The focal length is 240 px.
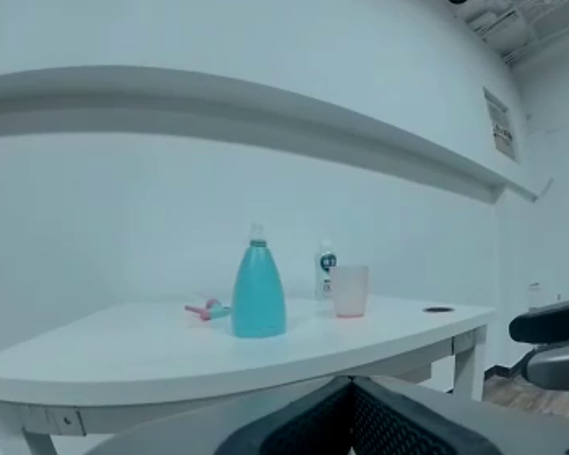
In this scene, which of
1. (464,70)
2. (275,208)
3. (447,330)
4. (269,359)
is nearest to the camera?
(269,359)

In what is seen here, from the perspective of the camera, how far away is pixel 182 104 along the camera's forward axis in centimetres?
90.8

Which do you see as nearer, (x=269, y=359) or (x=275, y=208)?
(x=269, y=359)

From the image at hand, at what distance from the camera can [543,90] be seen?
4.670 ft

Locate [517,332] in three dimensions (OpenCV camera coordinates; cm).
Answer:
(20.3, 9.1, 14.1)

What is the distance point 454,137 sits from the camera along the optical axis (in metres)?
1.14

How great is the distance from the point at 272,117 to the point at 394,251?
0.81 m

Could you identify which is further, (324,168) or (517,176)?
(517,176)

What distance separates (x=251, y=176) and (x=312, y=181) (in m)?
0.25

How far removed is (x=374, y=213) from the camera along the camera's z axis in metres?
1.08

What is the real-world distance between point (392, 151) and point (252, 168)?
725 mm

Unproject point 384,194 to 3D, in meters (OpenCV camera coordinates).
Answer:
(0.472, -0.170, 1.110)

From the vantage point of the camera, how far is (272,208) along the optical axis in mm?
942

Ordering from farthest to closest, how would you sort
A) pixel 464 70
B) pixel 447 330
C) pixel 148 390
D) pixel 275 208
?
pixel 464 70 > pixel 275 208 > pixel 447 330 > pixel 148 390

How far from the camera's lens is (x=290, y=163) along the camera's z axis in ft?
3.26

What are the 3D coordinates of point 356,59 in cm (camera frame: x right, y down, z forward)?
(29.1, -78.8, 100.1)

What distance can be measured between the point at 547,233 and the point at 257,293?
253.1 centimetres

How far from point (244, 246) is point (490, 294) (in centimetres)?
165.2

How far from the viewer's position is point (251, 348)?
0.28 m

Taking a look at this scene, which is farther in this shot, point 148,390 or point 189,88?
point 189,88

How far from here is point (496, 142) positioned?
1.35m

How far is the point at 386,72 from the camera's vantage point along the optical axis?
1.04 meters

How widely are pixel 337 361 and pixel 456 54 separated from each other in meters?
2.16
